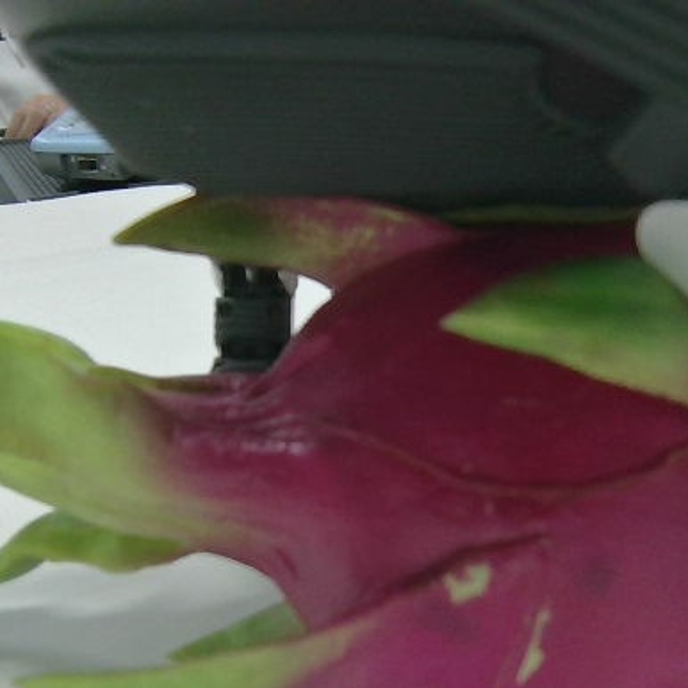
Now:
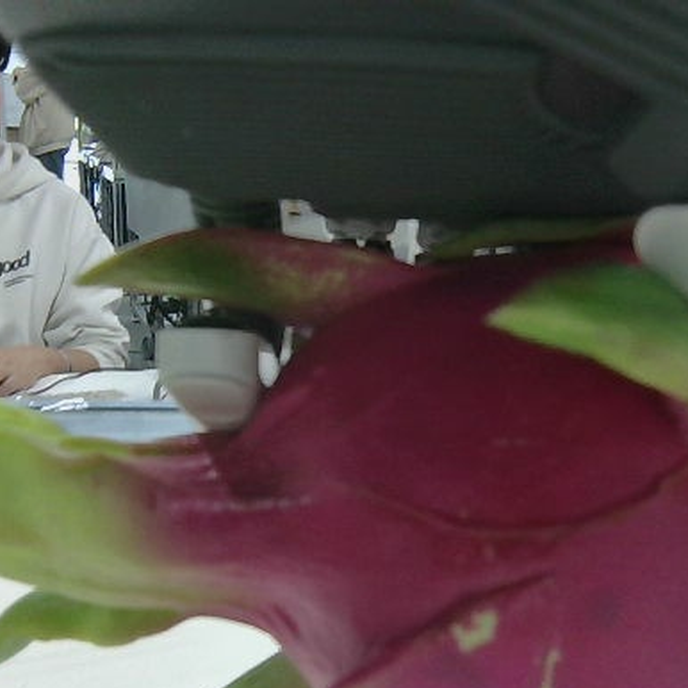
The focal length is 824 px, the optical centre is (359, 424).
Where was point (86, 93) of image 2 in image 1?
on the gripper
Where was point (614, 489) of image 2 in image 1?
moved
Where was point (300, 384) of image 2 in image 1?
moved
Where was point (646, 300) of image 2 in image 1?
moved
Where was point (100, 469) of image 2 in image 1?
moved
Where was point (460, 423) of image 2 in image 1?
moved
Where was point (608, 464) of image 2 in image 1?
moved
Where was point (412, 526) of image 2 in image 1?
moved
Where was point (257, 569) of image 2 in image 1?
moved
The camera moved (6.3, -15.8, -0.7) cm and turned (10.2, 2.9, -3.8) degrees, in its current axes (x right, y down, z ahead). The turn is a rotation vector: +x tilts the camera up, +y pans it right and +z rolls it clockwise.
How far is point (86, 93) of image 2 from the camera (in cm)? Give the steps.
In image 1: it moves with the camera, so can't triangulate
Estimated depth ~ 9.0 cm
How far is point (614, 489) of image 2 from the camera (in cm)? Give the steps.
In image 1: it moved, so can't triangulate
Estimated depth ~ 11.0 cm
